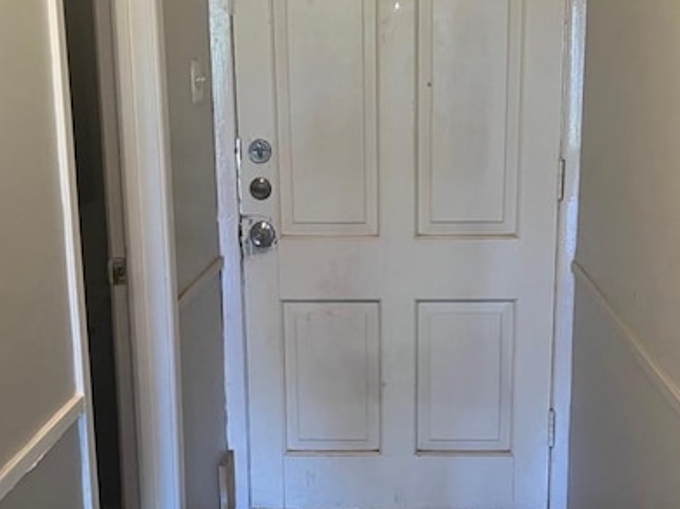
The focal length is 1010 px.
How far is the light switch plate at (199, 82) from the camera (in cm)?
260.4
